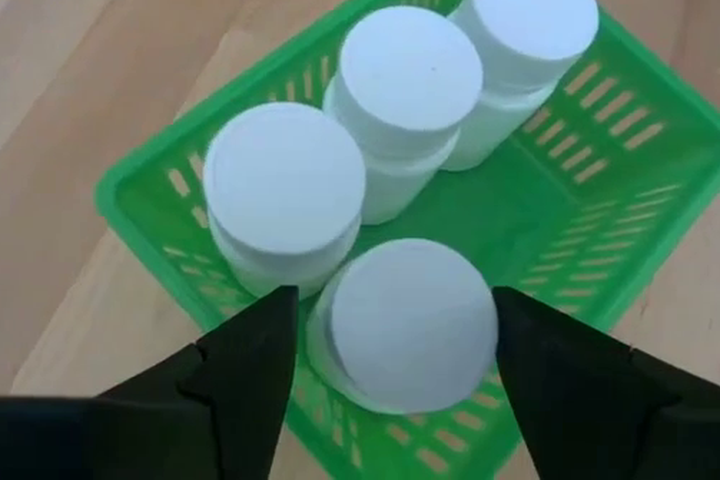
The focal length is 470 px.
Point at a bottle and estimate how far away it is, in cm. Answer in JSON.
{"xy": [284, 166], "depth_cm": 9.8}
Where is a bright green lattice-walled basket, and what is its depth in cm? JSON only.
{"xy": [567, 217], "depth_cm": 18.5}
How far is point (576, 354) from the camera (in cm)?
7.1
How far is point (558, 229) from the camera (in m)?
0.18
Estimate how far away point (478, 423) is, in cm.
11.7
